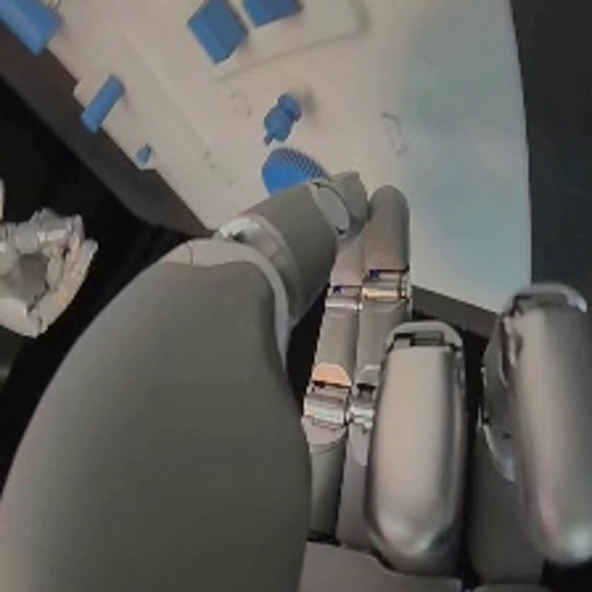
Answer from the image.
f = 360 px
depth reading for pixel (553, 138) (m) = 0.112
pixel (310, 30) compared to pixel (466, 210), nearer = pixel (310, 30)
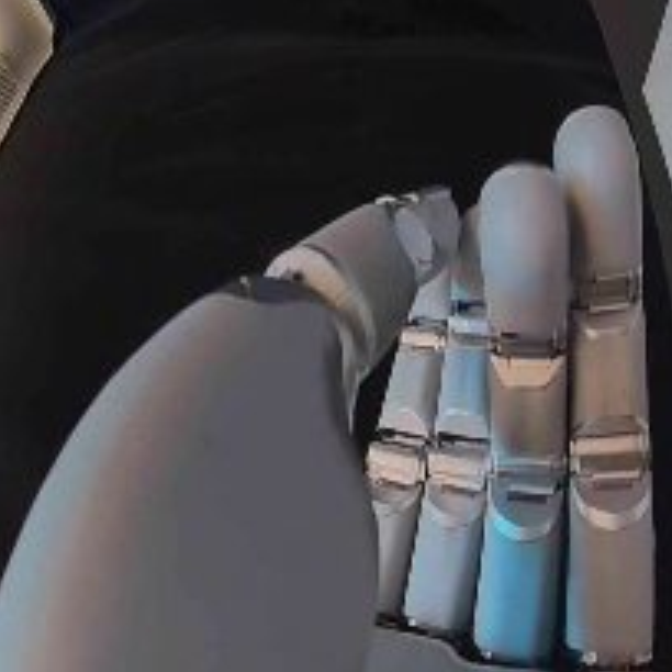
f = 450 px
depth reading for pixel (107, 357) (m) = 0.682
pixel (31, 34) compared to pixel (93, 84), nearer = pixel (93, 84)
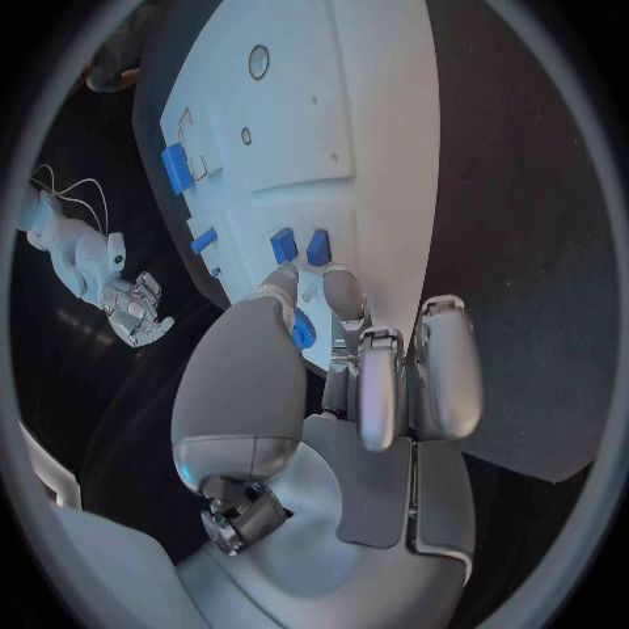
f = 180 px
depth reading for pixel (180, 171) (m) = 0.178
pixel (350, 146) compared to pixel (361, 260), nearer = pixel (350, 146)
